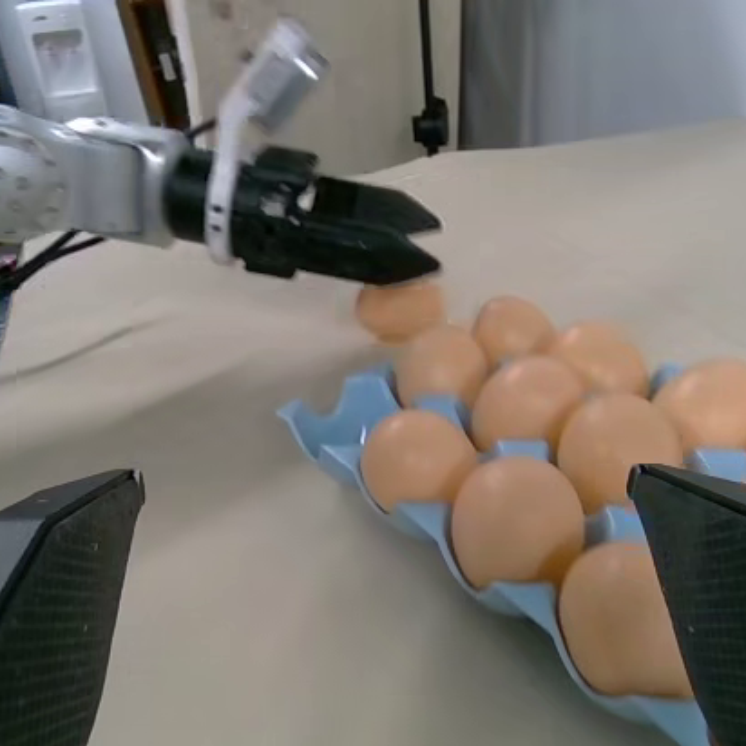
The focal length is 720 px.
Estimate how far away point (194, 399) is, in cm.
38.5
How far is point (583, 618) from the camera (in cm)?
19.2
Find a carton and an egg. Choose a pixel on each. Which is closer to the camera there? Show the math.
Carton: at (328, 424), depth ≈ 29.7 cm
Egg: at (402, 308), depth ≈ 37.4 cm
Comparison: 29.7 < 37.4
Closer: carton
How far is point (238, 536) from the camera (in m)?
0.290
